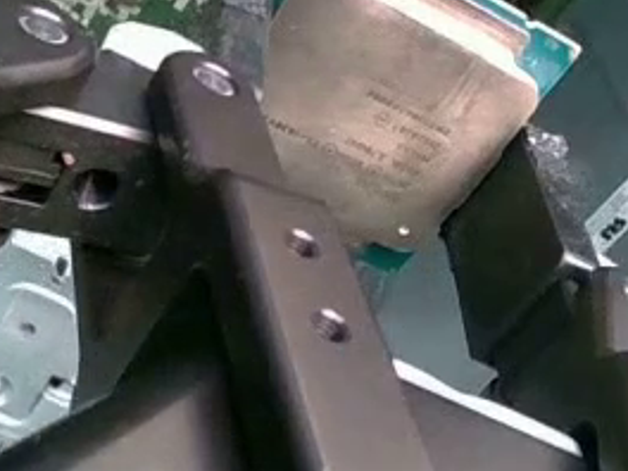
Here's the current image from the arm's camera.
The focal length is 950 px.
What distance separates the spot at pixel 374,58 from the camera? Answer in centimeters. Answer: About 13.5 centimeters from the camera.
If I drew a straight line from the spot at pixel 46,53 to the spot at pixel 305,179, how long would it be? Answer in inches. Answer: ~2.3 inches
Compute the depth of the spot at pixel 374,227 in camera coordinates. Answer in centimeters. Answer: The camera is 15.5 centimeters from the spot at pixel 374,227.
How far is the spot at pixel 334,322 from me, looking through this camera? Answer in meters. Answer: It's about 0.080 meters away.
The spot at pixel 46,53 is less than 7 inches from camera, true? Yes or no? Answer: Yes.
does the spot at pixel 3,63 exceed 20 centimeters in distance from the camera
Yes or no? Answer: No.
